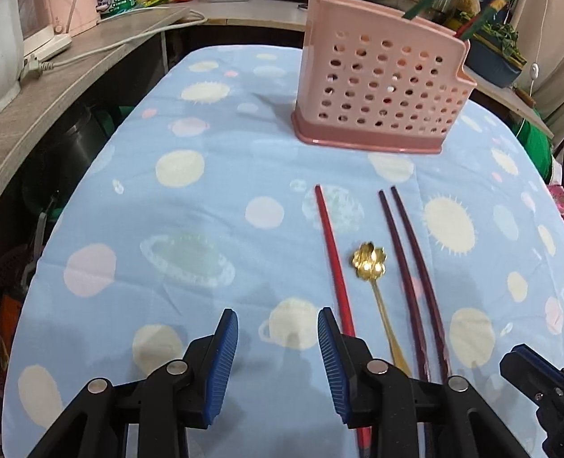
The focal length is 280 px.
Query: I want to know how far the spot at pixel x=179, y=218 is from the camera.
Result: 20.1 cm
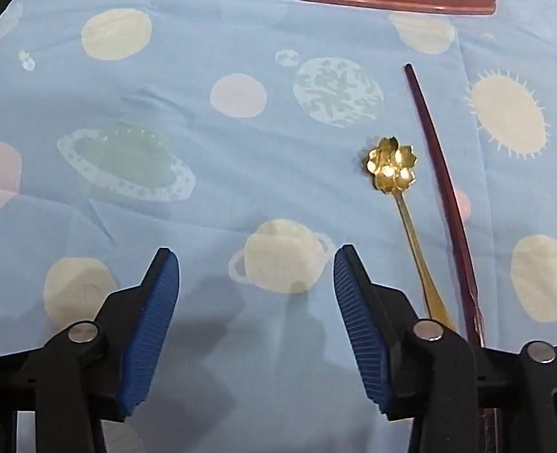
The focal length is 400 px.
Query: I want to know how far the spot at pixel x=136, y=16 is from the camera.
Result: 21.2 cm
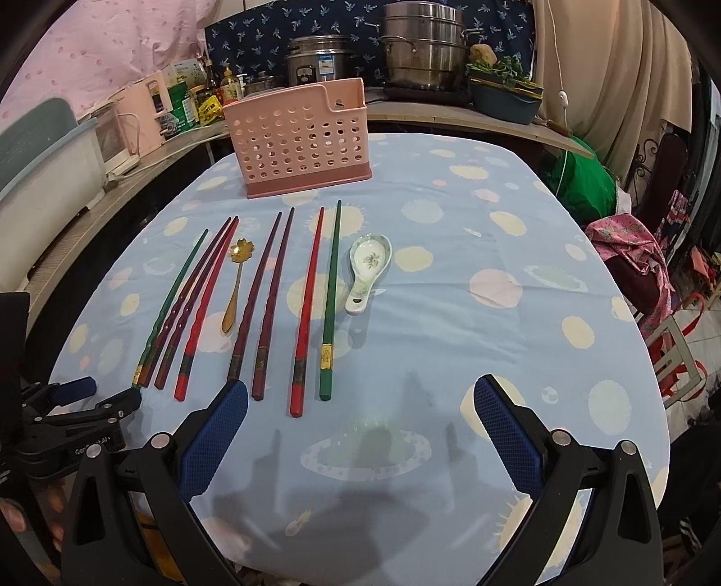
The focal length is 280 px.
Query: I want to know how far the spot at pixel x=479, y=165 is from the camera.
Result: 40.4 cm
